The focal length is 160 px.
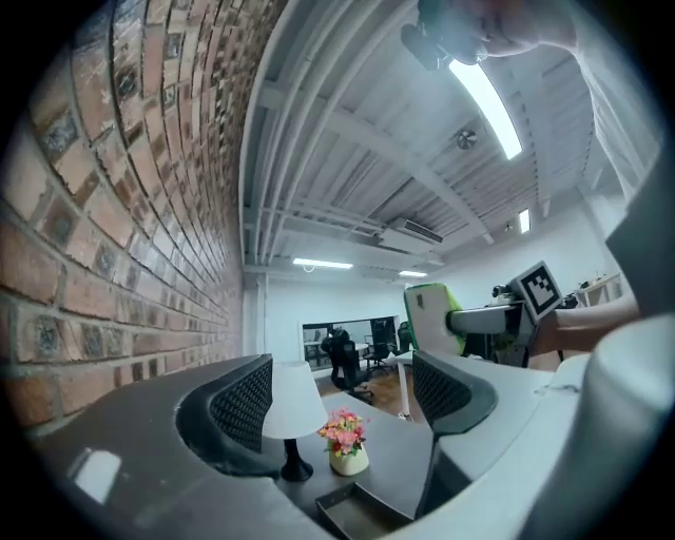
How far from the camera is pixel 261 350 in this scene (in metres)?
3.042

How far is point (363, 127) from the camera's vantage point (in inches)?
44.48

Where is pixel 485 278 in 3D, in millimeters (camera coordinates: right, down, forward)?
(3609, 182, 3129)

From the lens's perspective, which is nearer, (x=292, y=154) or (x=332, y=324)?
(x=292, y=154)

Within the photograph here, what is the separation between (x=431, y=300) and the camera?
17.3cm

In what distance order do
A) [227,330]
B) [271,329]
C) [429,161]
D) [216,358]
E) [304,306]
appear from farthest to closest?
[304,306] > [271,329] > [429,161] > [227,330] > [216,358]

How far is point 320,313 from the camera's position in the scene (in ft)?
13.064

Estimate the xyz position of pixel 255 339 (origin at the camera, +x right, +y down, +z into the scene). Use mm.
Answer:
(-1864, 1495, 3123)

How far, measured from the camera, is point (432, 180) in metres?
1.649

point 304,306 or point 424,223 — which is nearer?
point 424,223

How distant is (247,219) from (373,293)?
3.919 m

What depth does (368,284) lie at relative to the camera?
4852mm

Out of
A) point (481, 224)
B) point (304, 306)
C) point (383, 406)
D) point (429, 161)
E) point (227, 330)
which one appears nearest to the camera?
point (227, 330)

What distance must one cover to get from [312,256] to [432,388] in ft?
12.438

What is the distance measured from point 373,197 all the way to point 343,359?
242.9cm

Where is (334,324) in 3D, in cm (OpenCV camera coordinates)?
(-14.0, 141.5, 413.4)

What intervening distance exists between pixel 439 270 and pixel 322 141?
441.5 cm

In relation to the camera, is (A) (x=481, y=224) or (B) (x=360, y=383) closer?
(B) (x=360, y=383)

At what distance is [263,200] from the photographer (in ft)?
5.064

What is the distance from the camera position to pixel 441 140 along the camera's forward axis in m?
1.307

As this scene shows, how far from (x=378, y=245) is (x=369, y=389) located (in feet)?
9.172

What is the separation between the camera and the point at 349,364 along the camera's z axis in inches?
83.67

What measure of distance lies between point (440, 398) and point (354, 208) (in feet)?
8.516
